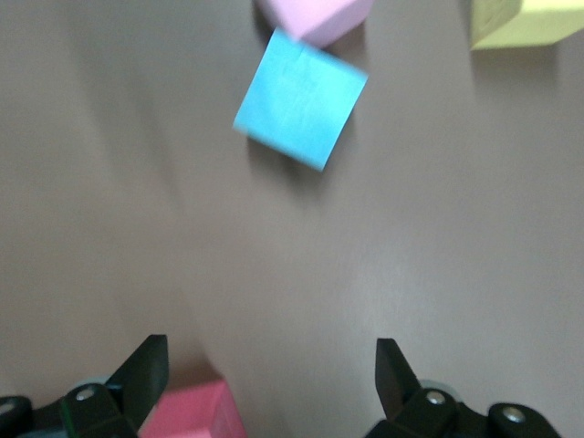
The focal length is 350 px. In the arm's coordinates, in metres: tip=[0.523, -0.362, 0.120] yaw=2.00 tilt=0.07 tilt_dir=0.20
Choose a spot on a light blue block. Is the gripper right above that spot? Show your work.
Light blue block: pixel (301, 98)
Going straight down, the gripper lands at: (284, 274)
Offset right in the image ~ 0.014 m
Offset up in the image ~ 0.128 m
Image right, in the arm's axes = (cos(yaw), sin(yaw)) = (cos(2.00), sin(2.00)) = (-0.416, 0.909)
Image up, in the arm's axes = (-sin(yaw), cos(yaw)) = (-0.909, -0.416)
Move = offset right * image right + offset up * image up = 0.014 * (-0.416, 0.909) + 0.128 * (-0.909, -0.416) = (-0.122, -0.041) m
New position = tip + move = (0.523, -0.362) + (-0.122, -0.041) = (0.401, -0.403) m
Length of the move = sqrt((-0.122)**2 + (-0.041)**2) = 0.129 m
Lined up (within 0.02 m)? 0.129 >= 0.02, so no
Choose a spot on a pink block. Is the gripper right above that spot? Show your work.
Pink block: pixel (202, 411)
Going straight down, the gripper lands at: (284, 274)
Offset right in the image ~ -0.066 m
Offset up in the image ~ -0.101 m
Image right, in the arm's axes = (cos(yaw), sin(yaw)) = (cos(2.00), sin(2.00)) = (-0.416, 0.909)
Image up, in the arm's axes = (-sin(yaw), cos(yaw)) = (-0.909, -0.416)
Move = offset right * image right + offset up * image up = -0.066 * (-0.416, 0.909) + (-0.101) * (-0.909, -0.416) = (0.119, -0.018) m
New position = tip + move = (0.523, -0.362) + (0.119, -0.018) = (0.642, -0.380) m
Length of the move = sqrt(0.119**2 + (-0.018)**2) = 0.120 m
Lined up (within 0.02 m)? 0.120 >= 0.02, so no
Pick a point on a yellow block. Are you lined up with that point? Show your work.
Yellow block: pixel (504, 23)
Going straight down, the gripper lands at: (284, 274)
Offset right in the image ~ 0.139 m
Offset up in the image ~ 0.172 m
Image right, in the arm's axes = (cos(yaw), sin(yaw)) = (cos(2.00), sin(2.00)) = (-0.416, 0.909)
Image up, in the arm's axes = (-sin(yaw), cos(yaw)) = (-0.909, -0.416)
Move = offset right * image right + offset up * image up = 0.139 * (-0.416, 0.909) + 0.172 * (-0.909, -0.416) = (-0.214, 0.055) m
New position = tip + move = (0.523, -0.362) + (-0.214, 0.055) = (0.309, -0.307) m
Length of the move = sqrt((-0.214)**2 + 0.055**2) = 0.221 m
Lined up (within 0.02 m)? 0.221 >= 0.02, so no
